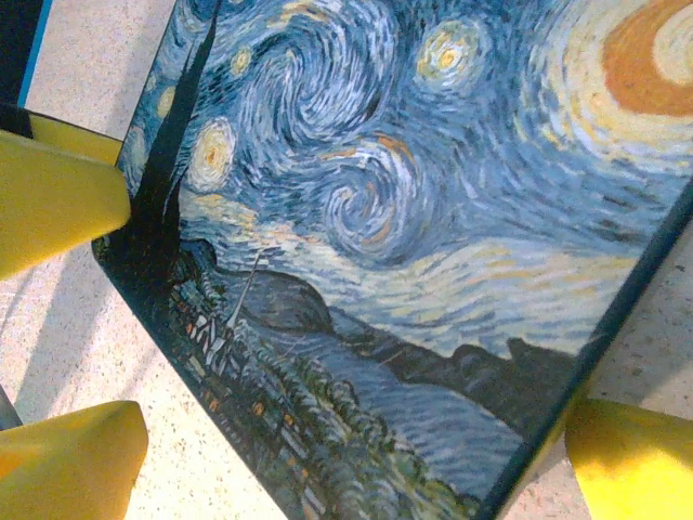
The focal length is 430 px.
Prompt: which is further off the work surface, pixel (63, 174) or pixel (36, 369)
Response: pixel (63, 174)

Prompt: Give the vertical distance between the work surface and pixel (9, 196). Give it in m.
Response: 0.122 m

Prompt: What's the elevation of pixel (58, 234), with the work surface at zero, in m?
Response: 0.111 m

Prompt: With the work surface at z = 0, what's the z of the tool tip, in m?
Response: 0.068 m

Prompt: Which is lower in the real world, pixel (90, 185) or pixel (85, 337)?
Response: pixel (85, 337)

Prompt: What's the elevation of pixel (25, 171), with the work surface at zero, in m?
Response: 0.119 m

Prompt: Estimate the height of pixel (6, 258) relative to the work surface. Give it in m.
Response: 0.120 m

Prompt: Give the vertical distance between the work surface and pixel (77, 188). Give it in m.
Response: 0.108 m

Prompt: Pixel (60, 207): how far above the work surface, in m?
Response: 0.111 m

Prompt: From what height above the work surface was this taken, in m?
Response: 0.148 m

